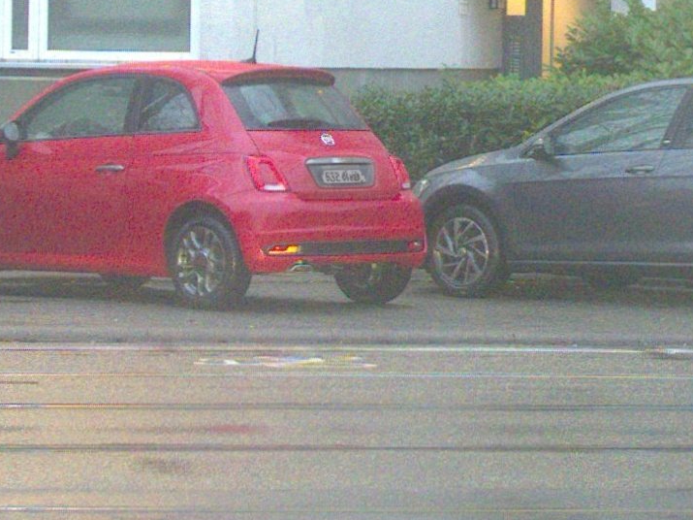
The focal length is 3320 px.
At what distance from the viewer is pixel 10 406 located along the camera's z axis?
1414 centimetres

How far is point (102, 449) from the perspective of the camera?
1298 cm

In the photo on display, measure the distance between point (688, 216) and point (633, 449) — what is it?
7.32 meters

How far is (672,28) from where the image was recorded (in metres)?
31.1

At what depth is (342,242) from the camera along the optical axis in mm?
19662

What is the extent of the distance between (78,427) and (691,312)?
8205 mm

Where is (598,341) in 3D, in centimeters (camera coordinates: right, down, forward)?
(139, 45, 1843)

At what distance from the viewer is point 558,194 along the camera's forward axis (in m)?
21.1

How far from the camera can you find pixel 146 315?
19860mm

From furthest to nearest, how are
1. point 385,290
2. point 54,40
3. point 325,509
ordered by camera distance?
point 54,40 > point 385,290 > point 325,509

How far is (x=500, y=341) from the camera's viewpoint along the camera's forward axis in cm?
1815

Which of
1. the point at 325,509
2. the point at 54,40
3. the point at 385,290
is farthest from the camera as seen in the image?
the point at 54,40

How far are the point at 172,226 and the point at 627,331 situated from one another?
2.91 metres

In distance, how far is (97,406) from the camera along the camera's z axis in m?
14.4

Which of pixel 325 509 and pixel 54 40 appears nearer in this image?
pixel 325 509

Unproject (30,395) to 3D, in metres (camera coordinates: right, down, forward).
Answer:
(-1.42, 0.60, 14.93)

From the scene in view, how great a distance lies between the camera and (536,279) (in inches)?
841

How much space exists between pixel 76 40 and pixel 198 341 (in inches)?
421

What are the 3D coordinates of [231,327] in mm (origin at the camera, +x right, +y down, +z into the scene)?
(-666, 388, 19277)

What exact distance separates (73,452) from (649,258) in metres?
8.43

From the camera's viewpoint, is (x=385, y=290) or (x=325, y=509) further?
(x=385, y=290)

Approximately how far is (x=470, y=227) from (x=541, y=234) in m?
0.57
